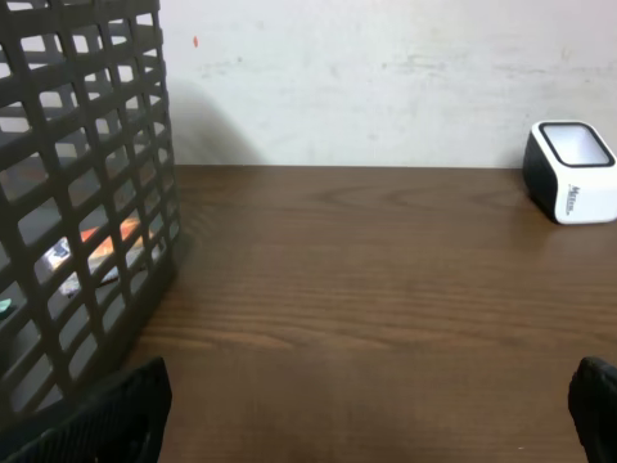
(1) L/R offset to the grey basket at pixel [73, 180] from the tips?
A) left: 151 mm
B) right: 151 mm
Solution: A) left: 151 mm
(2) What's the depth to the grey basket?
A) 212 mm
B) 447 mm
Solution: A) 212 mm
